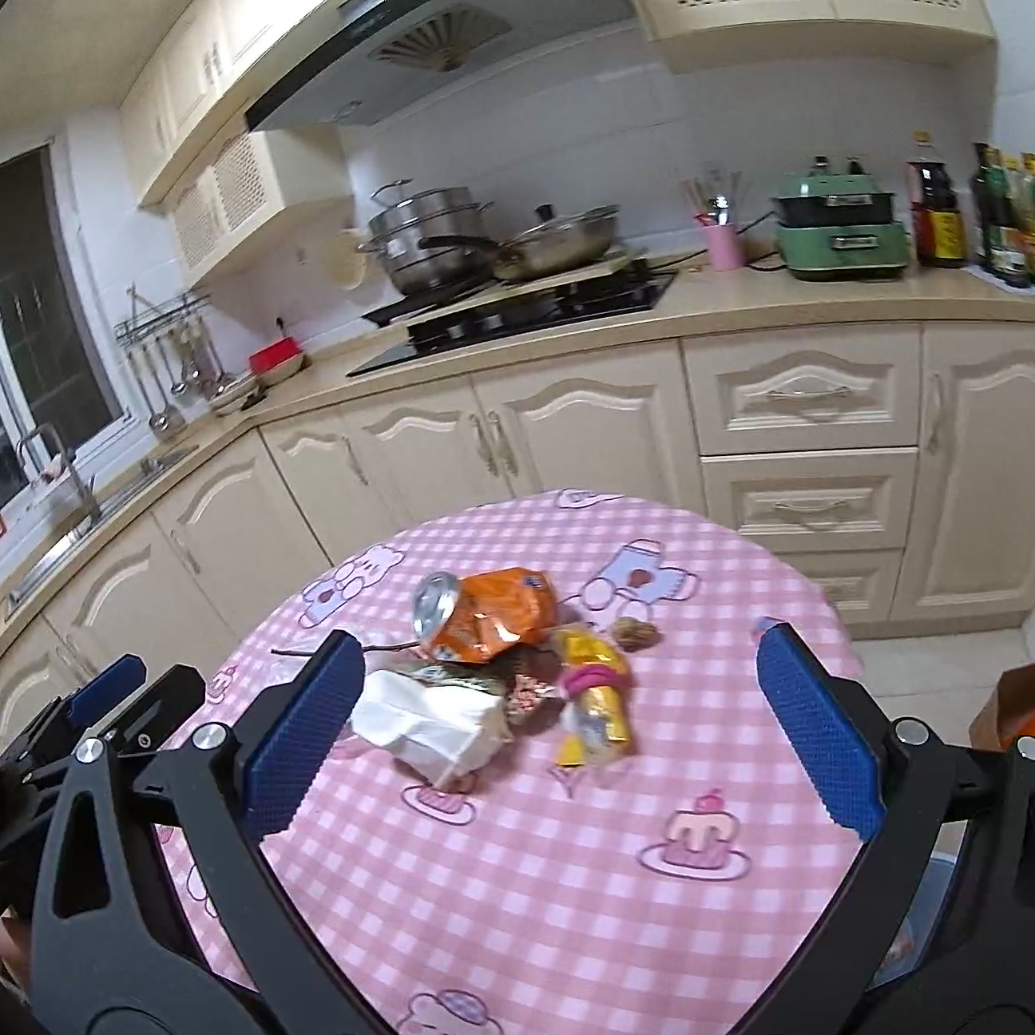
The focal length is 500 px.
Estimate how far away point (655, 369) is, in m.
0.788
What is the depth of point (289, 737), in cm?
7.3
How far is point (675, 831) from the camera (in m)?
0.201
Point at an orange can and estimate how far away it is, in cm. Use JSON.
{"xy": [476, 618], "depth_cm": 31.3}
